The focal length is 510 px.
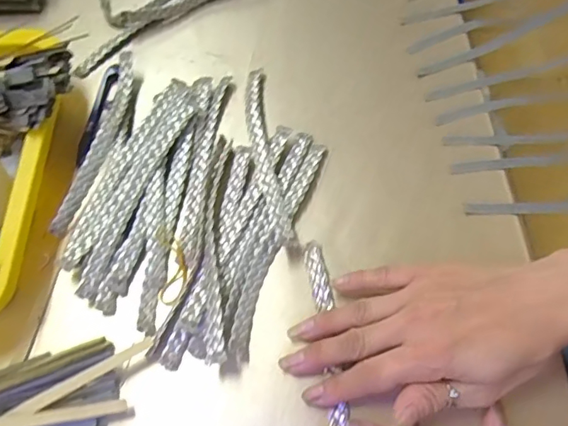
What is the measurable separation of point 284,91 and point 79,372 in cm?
26.4

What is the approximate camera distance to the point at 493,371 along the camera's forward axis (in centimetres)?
27.8

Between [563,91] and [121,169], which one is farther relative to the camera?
[563,91]

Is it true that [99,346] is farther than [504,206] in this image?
No

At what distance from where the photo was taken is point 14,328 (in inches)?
13.67

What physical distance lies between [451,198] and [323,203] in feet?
0.31

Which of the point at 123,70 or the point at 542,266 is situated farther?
the point at 123,70

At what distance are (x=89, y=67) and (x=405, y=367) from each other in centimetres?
36.4

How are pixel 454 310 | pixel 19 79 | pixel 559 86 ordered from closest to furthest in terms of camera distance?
pixel 454 310
pixel 19 79
pixel 559 86

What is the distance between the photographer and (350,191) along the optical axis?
0.38 metres

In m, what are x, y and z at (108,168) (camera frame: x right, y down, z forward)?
(-0.133, -0.034, 0.383)

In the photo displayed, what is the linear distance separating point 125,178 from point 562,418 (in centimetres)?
33.2

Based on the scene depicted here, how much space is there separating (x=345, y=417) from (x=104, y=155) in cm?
25.6

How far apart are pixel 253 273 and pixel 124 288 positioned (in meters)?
0.09

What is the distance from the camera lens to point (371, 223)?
368mm

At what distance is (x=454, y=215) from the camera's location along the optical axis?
36.7cm

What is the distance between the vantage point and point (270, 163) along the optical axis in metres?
0.38

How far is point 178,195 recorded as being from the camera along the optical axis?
38.2cm

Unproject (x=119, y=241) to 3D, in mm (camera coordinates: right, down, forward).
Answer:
(-117, 20, 360)

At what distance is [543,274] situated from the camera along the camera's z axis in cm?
29.0

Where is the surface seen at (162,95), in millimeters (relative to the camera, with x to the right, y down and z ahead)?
(-100, -98, 420)

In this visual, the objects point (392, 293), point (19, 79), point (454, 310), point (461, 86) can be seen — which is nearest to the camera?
point (454, 310)

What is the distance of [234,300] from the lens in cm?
33.8
